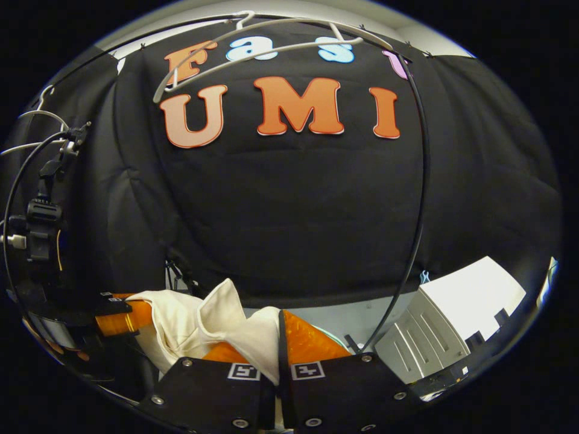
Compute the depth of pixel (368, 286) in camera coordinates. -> 43.9 inches.
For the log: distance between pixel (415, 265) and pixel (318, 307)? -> 29.3 inches.
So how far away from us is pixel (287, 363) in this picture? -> 2.9 inches.
